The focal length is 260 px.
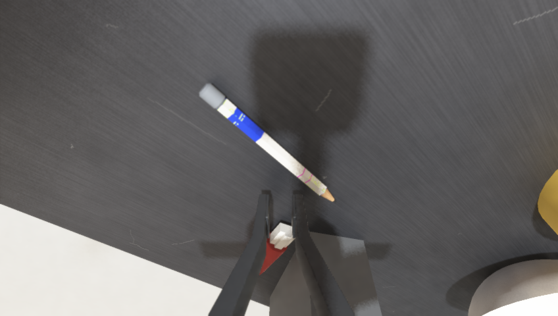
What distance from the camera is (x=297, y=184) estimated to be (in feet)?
0.484

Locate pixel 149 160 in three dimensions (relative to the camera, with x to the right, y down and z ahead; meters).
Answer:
(-0.069, 0.001, 0.139)

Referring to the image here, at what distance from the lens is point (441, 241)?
7.13 inches

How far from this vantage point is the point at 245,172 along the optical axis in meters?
0.142

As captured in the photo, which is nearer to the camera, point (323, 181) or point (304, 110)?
point (304, 110)

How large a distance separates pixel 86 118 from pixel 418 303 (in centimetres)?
30.2

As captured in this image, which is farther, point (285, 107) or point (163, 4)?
point (285, 107)

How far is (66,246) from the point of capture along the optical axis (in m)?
1.720

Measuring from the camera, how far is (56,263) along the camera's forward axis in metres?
1.878

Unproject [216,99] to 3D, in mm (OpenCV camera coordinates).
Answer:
(-26, -24, 107)

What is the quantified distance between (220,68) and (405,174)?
0.108 metres

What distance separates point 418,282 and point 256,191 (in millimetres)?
172

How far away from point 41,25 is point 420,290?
303 mm

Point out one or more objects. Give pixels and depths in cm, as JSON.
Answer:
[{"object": "pencil", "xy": [262, 139], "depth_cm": 11.9}, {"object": "block", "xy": [345, 271], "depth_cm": 16.1}, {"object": "bowl", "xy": [519, 289], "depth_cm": 16.9}, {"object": "plug", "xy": [277, 244], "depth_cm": 16.5}]

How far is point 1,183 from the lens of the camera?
0.153m

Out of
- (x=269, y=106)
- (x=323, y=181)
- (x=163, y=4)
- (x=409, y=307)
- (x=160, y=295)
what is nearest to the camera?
(x=163, y=4)

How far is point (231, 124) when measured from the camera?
123 millimetres

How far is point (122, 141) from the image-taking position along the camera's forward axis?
13.1 centimetres
